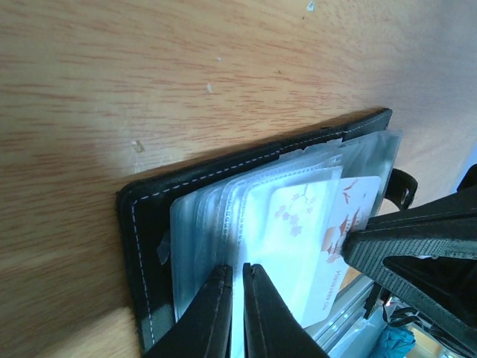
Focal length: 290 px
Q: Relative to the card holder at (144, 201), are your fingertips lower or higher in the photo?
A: Lower
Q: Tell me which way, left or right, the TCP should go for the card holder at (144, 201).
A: Left
